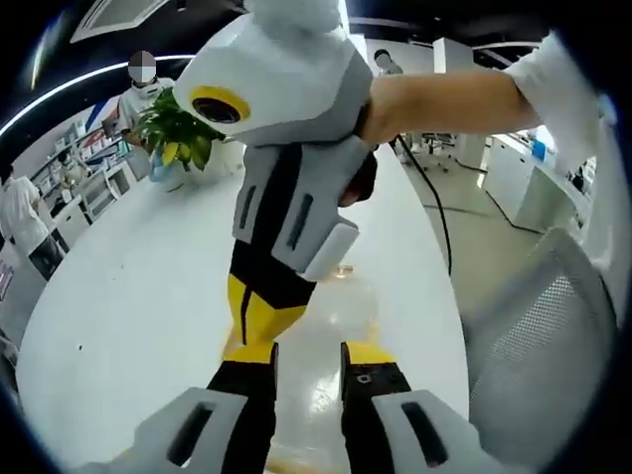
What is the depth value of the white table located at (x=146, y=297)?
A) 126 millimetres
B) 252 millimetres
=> B) 252 millimetres
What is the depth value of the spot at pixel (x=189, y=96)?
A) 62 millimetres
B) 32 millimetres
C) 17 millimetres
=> A) 62 millimetres
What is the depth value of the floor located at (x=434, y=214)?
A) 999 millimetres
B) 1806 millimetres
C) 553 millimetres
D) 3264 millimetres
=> B) 1806 millimetres
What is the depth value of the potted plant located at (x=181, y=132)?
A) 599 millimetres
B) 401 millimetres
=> B) 401 millimetres
